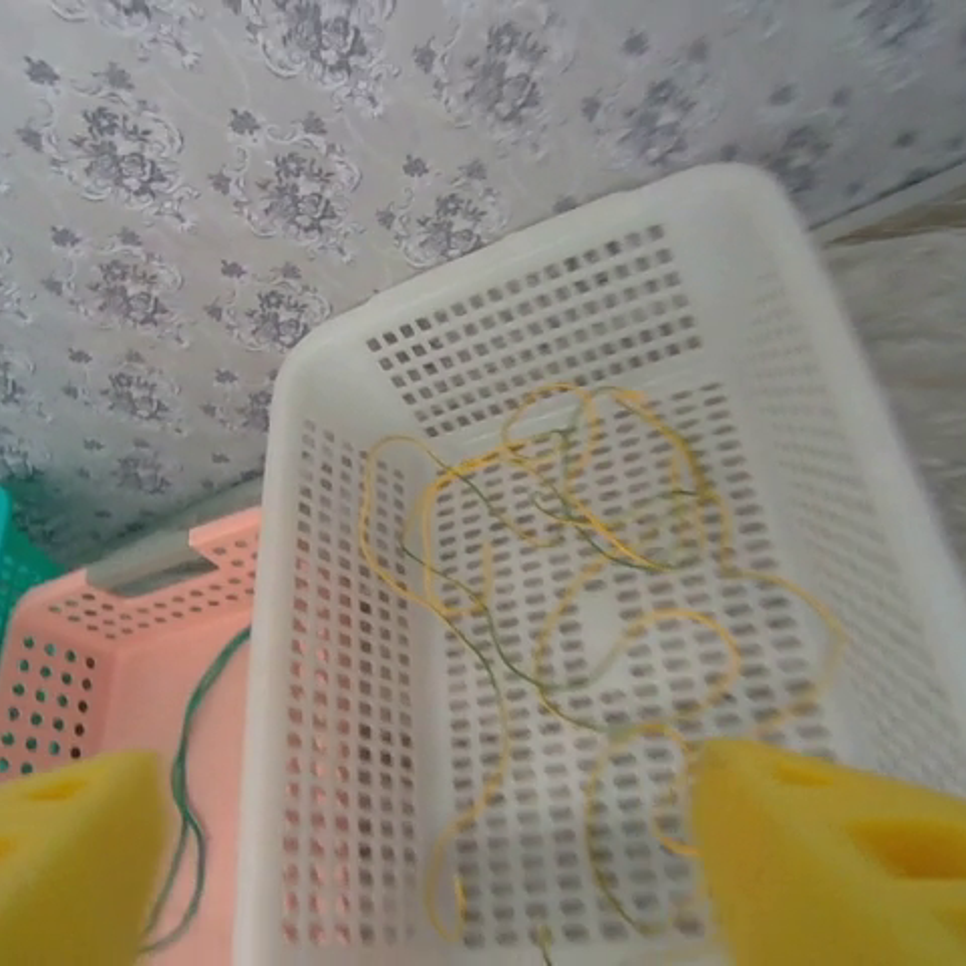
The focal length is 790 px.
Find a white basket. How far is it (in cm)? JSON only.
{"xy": [325, 665], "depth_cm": 36.7}
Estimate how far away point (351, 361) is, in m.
0.437
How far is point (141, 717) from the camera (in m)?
0.504
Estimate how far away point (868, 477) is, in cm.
26.3
